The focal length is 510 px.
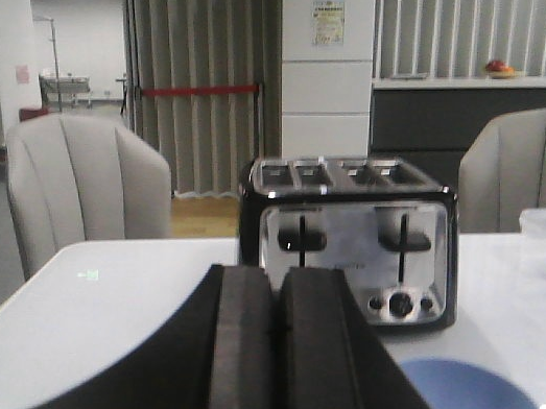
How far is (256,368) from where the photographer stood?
0.273 ft

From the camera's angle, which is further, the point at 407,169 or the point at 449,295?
the point at 407,169

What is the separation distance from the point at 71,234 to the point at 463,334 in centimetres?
117.3

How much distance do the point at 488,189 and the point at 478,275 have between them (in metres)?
0.983

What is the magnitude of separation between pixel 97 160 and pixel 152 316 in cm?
99.5

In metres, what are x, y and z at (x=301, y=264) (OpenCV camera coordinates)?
(0.032, 0.069, 0.587)

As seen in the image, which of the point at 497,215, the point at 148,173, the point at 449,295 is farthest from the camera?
the point at 497,215

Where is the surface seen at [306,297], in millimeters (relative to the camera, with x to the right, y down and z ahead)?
(7, 19, 103)

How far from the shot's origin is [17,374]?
0.545 metres

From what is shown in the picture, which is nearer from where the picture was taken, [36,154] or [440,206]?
[440,206]

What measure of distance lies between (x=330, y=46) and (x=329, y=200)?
2.859 m

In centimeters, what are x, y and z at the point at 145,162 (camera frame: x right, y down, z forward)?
(-39.7, -13.2, 159.7)

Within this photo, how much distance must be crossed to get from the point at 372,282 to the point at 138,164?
1154 millimetres

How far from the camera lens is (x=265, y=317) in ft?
0.322

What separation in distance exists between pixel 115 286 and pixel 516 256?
646mm

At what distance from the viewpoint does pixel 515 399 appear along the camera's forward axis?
1.413 feet

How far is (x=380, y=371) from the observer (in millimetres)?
82

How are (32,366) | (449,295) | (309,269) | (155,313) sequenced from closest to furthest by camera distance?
(309,269) → (32,366) → (449,295) → (155,313)

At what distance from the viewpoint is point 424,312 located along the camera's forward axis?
59.7 centimetres

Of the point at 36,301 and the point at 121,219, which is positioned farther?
the point at 121,219

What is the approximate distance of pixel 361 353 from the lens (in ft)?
0.283

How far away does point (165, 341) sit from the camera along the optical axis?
0.281 feet

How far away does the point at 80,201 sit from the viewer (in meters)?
1.518
